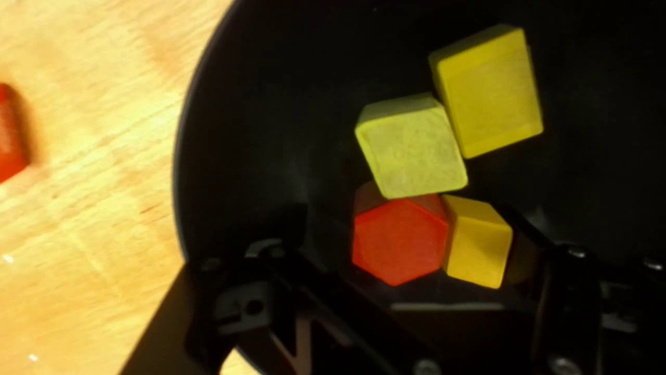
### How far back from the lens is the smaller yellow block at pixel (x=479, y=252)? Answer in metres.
0.130 m

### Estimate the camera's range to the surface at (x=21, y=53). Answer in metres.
0.161 m

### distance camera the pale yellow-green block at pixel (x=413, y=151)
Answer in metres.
0.123 m

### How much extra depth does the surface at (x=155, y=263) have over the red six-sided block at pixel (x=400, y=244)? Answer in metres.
0.065 m

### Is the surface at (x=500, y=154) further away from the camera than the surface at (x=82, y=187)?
no

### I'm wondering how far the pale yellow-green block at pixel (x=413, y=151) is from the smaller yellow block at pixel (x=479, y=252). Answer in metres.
0.042 m

